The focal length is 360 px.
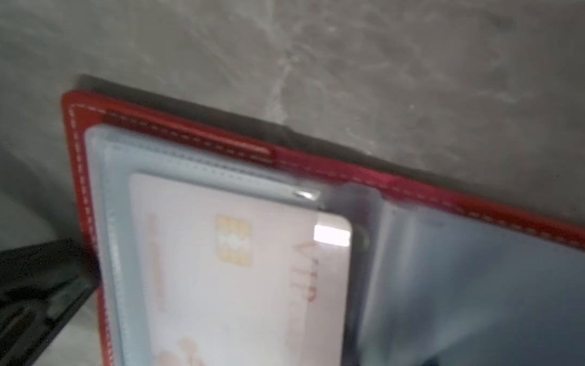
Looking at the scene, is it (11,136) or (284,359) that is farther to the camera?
(11,136)

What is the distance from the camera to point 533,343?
70mm

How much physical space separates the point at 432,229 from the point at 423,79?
3.0 centimetres

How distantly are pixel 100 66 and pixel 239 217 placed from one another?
0.050 metres

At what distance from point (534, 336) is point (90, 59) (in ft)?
0.400

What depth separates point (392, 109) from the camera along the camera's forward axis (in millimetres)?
74

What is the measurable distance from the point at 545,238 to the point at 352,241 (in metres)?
0.041

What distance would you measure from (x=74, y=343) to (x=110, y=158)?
0.278ft

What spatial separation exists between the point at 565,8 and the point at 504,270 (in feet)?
0.161

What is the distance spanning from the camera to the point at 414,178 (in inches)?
3.01

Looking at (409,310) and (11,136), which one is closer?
(409,310)

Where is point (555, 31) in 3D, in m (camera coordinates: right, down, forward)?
(0.047, -0.026, 0.056)

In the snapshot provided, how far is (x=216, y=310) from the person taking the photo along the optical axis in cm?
10.3

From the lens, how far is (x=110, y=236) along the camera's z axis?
4.42 inches

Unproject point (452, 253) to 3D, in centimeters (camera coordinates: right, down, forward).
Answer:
(3.5, 1.4, 7.3)

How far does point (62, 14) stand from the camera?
10.3 cm

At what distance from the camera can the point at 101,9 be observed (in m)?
0.098

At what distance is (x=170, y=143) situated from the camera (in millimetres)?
98

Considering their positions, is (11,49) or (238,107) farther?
(11,49)

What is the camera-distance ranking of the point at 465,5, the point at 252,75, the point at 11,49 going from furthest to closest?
the point at 11,49 → the point at 252,75 → the point at 465,5

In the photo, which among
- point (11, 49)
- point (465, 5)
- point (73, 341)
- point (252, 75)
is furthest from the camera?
point (73, 341)

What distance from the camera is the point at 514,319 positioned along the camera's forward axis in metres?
0.071

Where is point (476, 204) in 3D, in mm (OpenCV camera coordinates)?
(40, 4, 71)
